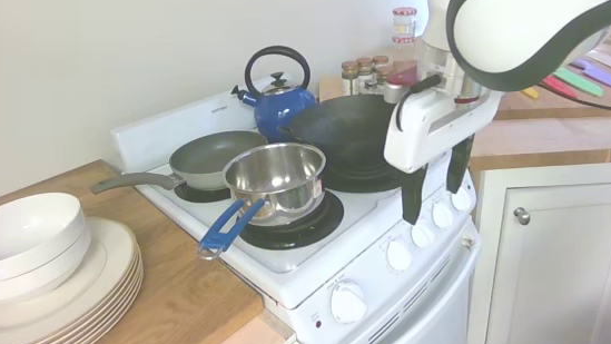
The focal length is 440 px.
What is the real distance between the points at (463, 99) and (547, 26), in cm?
18.4
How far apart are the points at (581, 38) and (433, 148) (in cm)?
21.6
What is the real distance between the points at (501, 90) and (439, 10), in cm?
17.1
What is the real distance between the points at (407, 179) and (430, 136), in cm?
7.9
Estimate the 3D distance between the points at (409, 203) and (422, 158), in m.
0.093
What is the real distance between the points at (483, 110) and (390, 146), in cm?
15.4
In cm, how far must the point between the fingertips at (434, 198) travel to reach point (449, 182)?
4.0
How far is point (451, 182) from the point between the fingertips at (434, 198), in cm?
4.0
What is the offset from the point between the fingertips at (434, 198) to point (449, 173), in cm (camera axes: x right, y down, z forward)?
2.5, -3.1, 2.0
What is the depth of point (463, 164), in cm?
58.2
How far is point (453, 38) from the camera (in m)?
0.364
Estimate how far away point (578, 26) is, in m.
0.300
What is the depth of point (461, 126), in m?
0.522
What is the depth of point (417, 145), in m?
0.466
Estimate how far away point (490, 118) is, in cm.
57.2
